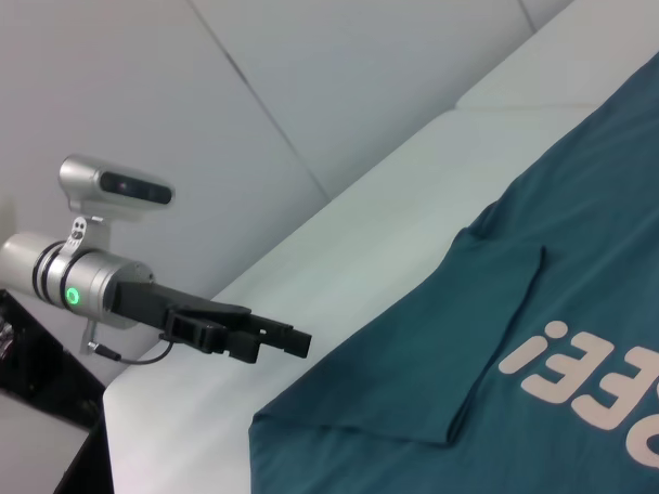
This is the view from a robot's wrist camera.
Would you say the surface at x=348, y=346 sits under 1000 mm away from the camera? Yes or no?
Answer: yes
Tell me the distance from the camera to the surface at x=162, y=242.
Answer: around 887 mm
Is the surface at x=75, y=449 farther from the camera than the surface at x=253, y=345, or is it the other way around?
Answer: the surface at x=75, y=449
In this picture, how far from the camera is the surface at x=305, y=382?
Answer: around 532 mm
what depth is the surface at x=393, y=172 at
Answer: around 841 mm
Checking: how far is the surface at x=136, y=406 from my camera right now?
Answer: around 738 mm
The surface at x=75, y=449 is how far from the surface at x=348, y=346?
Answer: around 1450 mm
